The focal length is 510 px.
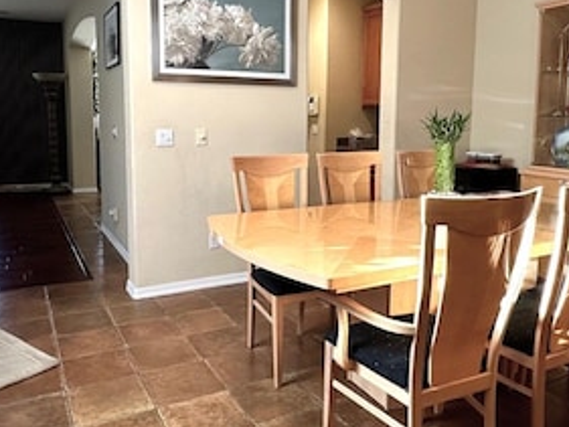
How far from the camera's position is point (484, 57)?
14.3ft

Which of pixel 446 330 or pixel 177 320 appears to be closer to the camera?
pixel 446 330

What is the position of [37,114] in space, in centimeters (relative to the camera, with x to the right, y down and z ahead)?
(-383, -158, 788)

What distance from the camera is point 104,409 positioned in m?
2.24

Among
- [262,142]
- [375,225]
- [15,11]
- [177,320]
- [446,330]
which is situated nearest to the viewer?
[446,330]

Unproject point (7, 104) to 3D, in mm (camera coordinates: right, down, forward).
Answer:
(-4223, -1703, 7722)

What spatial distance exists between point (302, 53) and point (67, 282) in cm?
239

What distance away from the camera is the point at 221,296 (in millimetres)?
3520

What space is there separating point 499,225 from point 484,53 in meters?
3.48

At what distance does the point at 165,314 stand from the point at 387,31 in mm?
2836

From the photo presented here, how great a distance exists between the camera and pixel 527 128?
4.07m

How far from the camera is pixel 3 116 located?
25.3 feet

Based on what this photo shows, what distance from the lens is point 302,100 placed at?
12.4 ft

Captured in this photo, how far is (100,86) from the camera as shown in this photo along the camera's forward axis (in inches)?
210

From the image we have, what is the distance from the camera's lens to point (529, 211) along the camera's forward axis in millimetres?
1502

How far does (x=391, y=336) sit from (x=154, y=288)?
2041 millimetres

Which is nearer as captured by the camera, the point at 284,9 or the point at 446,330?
the point at 446,330

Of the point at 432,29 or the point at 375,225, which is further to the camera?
the point at 432,29

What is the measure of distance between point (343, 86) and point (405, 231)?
326 centimetres

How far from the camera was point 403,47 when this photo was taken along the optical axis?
4104 millimetres

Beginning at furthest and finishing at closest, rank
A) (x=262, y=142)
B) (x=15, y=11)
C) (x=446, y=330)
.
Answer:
(x=15, y=11)
(x=262, y=142)
(x=446, y=330)

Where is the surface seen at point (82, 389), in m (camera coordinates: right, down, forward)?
(-0.91, 0.77, 2.39)

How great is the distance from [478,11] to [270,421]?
388 centimetres
